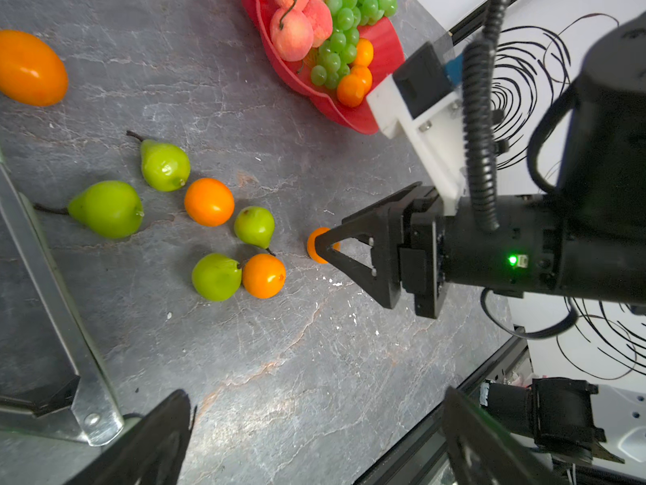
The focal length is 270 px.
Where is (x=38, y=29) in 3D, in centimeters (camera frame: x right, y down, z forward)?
(-17.2, -12.0, 16.1)

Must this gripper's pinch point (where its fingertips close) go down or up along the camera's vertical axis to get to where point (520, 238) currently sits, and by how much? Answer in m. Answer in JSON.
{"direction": "up", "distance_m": 0.053}

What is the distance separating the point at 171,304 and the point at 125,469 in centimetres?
13.1

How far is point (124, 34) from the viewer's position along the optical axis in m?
0.192

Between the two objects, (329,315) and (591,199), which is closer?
(591,199)

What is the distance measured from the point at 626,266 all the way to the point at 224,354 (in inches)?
9.35

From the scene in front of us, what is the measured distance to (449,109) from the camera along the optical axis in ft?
0.546

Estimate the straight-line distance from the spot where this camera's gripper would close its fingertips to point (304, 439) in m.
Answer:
0.170

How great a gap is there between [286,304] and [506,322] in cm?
57.3

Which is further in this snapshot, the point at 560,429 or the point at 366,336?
the point at 560,429

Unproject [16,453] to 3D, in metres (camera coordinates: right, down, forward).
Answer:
(-0.147, 0.095, 0.125)

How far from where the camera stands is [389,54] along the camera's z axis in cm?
37.0

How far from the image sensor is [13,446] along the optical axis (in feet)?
0.410

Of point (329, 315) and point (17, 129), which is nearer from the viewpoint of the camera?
point (17, 129)

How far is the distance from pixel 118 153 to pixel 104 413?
0.145 metres

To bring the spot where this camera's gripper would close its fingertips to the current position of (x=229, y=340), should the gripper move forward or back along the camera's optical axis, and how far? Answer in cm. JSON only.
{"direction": "forward", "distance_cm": 10.7}

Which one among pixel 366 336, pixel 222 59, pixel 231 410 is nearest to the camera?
pixel 231 410

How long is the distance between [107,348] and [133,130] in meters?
0.134

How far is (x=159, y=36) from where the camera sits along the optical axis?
0.684 feet

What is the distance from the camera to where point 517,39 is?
0.660m

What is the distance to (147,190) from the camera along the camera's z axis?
0.184m

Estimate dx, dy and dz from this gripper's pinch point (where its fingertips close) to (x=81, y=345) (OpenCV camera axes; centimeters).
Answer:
(-12.0, -0.3, 3.9)

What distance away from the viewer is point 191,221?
0.655 ft

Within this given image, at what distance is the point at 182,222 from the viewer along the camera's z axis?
19.5cm

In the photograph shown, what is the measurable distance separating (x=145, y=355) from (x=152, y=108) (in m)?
0.161

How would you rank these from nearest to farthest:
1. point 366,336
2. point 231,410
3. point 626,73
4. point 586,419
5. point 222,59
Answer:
point 626,73 < point 231,410 < point 222,59 < point 366,336 < point 586,419

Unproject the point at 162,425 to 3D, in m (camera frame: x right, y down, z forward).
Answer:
(-0.047, 0.050, 0.077)
